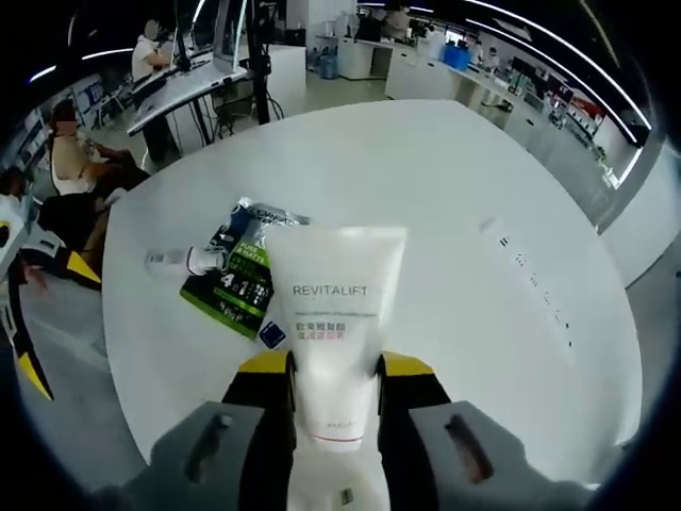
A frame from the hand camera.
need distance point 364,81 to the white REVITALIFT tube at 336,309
148 inches.
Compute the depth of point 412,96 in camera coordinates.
80 inches.
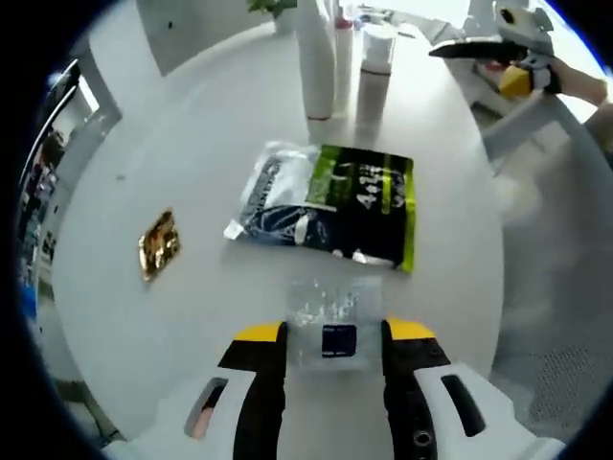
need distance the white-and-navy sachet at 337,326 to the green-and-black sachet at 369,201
4 inches.
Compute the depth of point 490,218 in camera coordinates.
6 inches.
